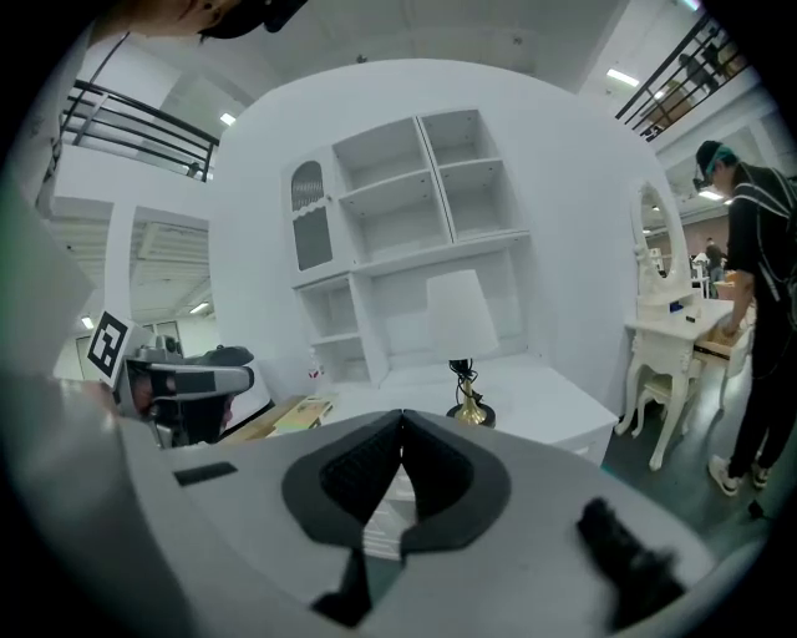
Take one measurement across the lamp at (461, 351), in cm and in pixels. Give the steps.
Actual size ≈ 11.9 cm
Endpoints: (442, 355), (497, 344)
Apparent size = √((497 - 442)² + (355 - 344)²) = 56 px
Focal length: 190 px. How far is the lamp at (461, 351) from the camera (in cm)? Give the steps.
Depth = focal length × actual size / apparent size = 190 × 11.9 / 56 = 40.4 cm
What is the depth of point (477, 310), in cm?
36.5
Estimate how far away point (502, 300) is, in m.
0.85
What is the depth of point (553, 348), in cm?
60.2
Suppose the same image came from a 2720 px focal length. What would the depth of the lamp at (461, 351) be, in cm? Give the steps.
Depth = focal length × actual size / apparent size = 2720 × 11.9 / 56 = 578.0 cm
